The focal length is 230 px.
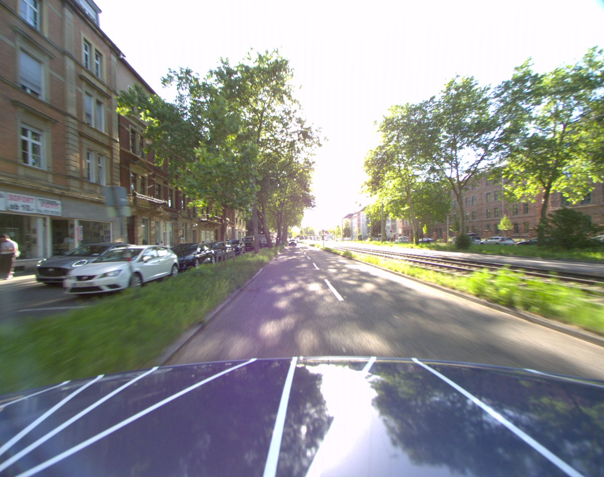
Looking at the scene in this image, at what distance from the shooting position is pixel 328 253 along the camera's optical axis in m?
26.1

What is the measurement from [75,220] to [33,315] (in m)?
10.9

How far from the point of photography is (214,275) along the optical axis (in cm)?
813

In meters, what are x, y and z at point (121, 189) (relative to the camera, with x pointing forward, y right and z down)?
(17.24, -13.73, -3.74)

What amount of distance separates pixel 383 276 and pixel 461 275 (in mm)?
3697

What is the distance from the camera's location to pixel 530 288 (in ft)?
25.3

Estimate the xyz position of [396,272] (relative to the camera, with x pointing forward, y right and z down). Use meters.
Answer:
(9.89, 3.96, 1.43)

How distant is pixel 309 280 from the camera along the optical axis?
970 cm

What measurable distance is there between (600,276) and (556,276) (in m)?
2.08

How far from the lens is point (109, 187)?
15.9m

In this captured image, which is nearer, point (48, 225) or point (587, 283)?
point (587, 283)

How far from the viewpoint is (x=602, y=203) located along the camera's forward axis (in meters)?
31.3

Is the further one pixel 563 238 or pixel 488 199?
pixel 488 199

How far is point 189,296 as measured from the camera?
5.63 m

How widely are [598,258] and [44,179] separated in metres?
32.9

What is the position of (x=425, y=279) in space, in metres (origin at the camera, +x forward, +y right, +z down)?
(7.86, 4.09, 1.37)

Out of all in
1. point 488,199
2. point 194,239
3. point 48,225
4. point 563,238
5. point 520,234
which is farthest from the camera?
point 488,199

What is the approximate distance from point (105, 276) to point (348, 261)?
13.4m

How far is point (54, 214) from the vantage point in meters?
12.1

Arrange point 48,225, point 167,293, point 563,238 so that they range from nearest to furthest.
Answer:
point 167,293 → point 48,225 → point 563,238

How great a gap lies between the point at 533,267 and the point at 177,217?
2966 centimetres

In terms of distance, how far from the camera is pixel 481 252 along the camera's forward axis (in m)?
24.1
